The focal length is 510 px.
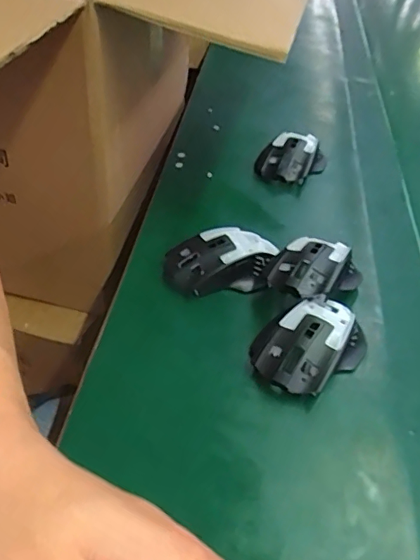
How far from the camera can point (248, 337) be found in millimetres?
444

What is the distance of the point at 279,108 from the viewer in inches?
30.89

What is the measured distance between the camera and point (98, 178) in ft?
1.854

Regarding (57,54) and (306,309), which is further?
(57,54)

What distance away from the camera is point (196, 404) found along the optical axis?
1.309 feet

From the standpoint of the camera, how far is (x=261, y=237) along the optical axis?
0.528 metres

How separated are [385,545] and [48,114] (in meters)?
0.490

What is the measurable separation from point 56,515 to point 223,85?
826 millimetres

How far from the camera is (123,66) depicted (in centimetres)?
53.5

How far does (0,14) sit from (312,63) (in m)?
0.534

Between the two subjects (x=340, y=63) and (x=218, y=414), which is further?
(x=340, y=63)

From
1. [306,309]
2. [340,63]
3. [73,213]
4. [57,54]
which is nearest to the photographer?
[306,309]

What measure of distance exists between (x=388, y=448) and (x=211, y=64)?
726 mm

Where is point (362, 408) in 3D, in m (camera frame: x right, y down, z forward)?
(0.118, 0.100, 0.394)

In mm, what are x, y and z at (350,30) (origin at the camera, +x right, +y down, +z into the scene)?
(317, -565, 1193)

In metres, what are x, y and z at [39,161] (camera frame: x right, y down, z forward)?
(-0.191, -0.132, 0.566)

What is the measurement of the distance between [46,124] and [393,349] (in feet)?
1.355

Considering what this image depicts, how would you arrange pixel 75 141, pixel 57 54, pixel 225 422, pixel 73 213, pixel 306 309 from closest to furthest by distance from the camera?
pixel 225 422, pixel 306 309, pixel 57 54, pixel 75 141, pixel 73 213

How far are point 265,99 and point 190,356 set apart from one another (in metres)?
0.516

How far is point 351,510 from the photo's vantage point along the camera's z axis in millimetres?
333

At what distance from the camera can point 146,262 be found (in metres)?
0.533

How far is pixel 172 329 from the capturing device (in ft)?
1.535

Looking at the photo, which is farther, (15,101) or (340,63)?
(340,63)
